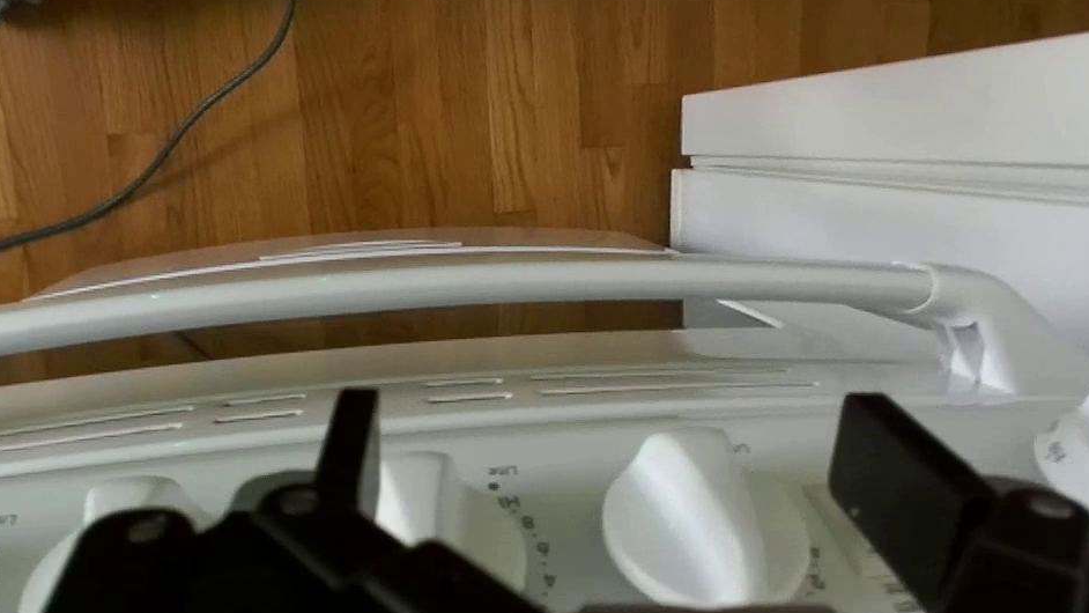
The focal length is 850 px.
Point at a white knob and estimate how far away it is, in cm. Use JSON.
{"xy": [703, 516], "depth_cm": 20.3}
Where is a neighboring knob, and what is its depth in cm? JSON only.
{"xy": [454, 522], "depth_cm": 20.5}
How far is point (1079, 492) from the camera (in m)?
0.23
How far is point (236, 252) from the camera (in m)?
0.93
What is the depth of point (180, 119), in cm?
103.0
